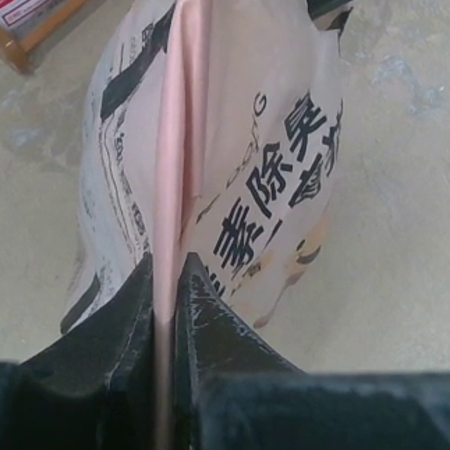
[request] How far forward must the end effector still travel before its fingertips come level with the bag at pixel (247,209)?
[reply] approx. 2.2 cm
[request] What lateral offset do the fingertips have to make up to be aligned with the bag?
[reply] 2.3 cm right
